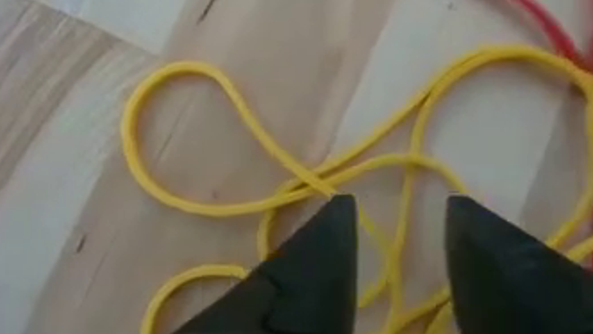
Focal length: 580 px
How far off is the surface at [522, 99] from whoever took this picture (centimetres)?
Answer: 12.3 centimetres
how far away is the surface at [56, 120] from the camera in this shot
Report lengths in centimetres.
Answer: 13.3 centimetres
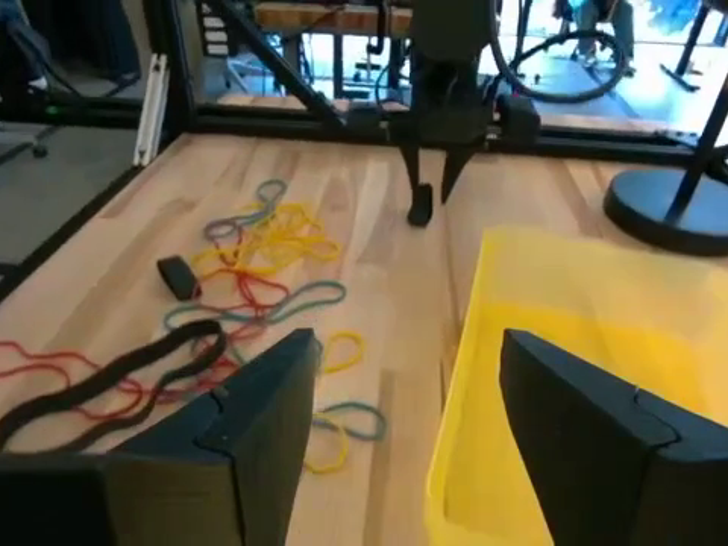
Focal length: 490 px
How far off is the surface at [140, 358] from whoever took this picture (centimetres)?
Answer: 36.3 centimetres
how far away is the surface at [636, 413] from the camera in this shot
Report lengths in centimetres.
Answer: 7.0 centimetres
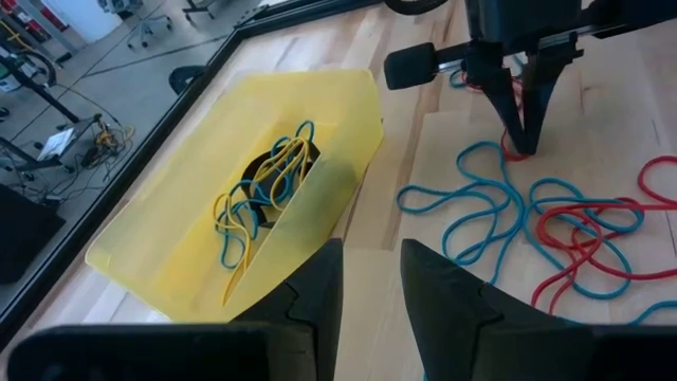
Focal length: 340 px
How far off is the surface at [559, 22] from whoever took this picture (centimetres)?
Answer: 18.9 centimetres
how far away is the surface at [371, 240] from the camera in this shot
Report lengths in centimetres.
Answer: 27.6 centimetres
